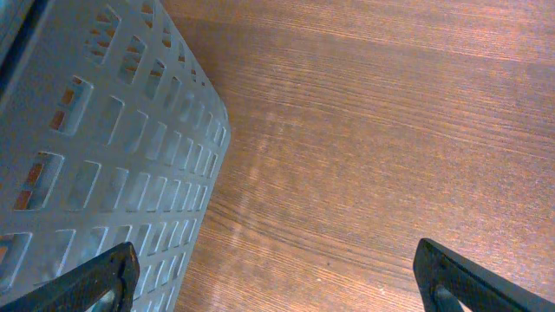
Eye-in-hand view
10 cm forward along the gripper axis — would that still leave it short of the grey slotted basket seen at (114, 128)? Yes or no?
no

Compute the lateral displacement of the grey slotted basket from the center of the fingertips. Report lengths in centimetres.
left by 9.2

How much higher or lower than the tool line is the grey slotted basket, as seen by the wrist camera (centimetres)?
up by 1.7

